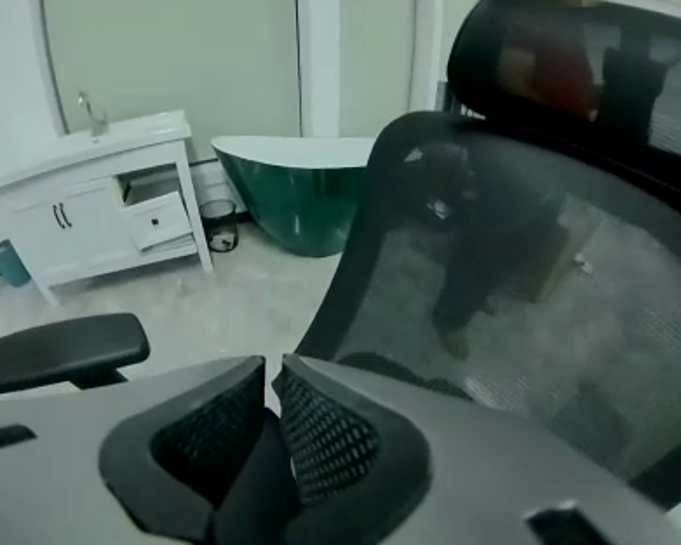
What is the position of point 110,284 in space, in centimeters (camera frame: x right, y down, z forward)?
(-126.4, 11.6, 113.3)

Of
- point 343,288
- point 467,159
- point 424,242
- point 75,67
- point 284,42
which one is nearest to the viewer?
point 467,159

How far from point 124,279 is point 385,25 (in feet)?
8.041

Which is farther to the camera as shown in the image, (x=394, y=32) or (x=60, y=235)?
(x=394, y=32)

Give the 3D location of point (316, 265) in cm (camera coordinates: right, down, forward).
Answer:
(-13.7, -3.8, 150.4)

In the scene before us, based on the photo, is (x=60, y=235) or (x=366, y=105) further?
(x=366, y=105)

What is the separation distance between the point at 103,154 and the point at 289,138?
3.619 feet

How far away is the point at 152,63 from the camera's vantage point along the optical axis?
0.930 meters

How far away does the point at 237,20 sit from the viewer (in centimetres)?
101.8

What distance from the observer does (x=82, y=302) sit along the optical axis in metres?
1.012

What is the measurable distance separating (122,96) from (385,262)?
169.9 cm

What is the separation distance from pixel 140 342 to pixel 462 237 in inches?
15.82

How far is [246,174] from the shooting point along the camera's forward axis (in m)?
1.048

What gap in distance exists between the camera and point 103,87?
33.61 inches

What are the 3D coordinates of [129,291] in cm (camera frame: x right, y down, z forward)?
(-111.4, 14.3, 114.0)

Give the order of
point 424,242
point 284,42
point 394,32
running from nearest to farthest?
point 424,242, point 284,42, point 394,32

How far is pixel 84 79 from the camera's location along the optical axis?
2.494ft

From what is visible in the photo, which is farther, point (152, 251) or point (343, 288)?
point (152, 251)

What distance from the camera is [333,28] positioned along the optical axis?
1.210 m

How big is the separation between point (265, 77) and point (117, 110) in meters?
0.944

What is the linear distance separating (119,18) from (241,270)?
1.619 m

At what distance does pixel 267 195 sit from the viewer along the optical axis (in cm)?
112.7

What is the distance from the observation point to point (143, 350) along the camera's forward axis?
0.276 m
